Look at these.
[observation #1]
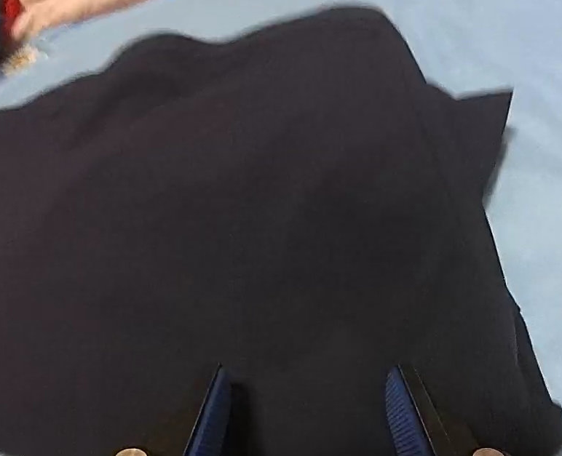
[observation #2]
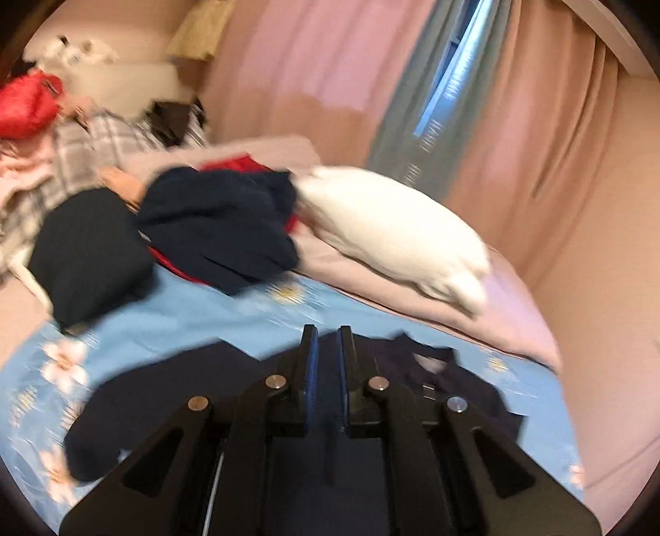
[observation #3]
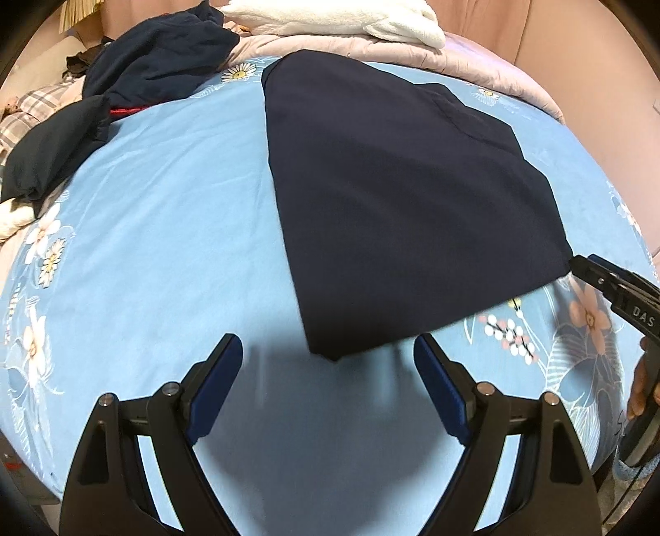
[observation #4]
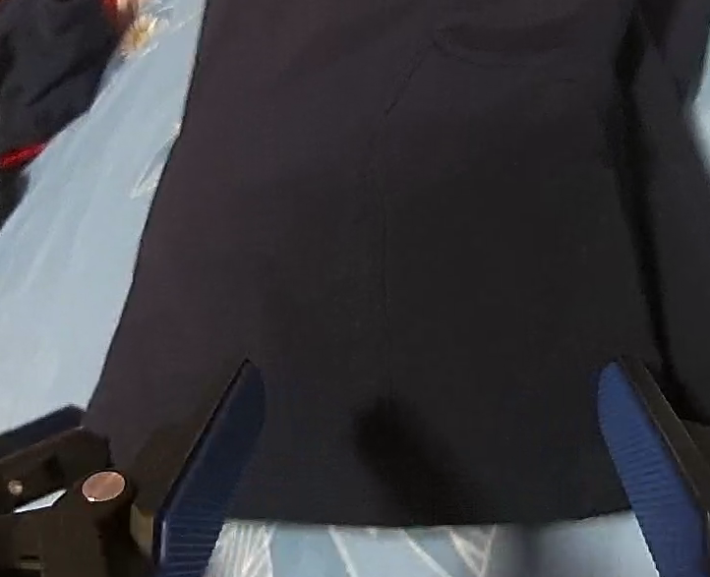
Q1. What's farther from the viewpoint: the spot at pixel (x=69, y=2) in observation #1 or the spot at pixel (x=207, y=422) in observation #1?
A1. the spot at pixel (x=69, y=2) in observation #1

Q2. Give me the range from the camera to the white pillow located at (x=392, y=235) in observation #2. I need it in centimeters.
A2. 60.3 centimeters

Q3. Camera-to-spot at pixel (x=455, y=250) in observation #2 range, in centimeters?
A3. 62.5 centimeters

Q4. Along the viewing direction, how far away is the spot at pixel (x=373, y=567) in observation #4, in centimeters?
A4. 16.5 centimeters

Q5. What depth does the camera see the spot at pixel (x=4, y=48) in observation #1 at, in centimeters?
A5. 68.6 centimeters

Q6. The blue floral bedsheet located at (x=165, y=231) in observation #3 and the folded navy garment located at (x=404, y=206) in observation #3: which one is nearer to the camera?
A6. the folded navy garment

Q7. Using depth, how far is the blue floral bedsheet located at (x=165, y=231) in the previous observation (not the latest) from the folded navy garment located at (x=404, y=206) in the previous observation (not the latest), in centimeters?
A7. 19.1 centimeters

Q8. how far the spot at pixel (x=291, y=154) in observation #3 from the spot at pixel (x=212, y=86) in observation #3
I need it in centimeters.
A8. 38.7 centimeters

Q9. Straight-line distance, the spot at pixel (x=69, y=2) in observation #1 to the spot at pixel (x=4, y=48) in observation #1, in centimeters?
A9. 15.2 centimeters

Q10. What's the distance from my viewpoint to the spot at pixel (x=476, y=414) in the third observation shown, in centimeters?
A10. 6.3 centimeters

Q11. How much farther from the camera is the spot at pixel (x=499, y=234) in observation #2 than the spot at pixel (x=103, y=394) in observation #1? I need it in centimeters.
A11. 101.3 centimeters

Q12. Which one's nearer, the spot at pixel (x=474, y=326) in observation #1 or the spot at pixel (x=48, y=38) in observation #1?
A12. the spot at pixel (x=474, y=326) in observation #1

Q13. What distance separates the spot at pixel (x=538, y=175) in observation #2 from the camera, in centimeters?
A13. 96.5 centimeters

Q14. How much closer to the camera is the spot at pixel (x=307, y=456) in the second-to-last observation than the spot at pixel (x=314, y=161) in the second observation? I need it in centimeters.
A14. 97.5 centimeters

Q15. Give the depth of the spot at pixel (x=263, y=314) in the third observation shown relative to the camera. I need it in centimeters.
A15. 15.3 centimeters

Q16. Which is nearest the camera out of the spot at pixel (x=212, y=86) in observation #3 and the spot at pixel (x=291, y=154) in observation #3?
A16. the spot at pixel (x=291, y=154) in observation #3

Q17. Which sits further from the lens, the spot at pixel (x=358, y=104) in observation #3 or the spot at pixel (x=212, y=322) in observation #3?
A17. the spot at pixel (x=358, y=104) in observation #3

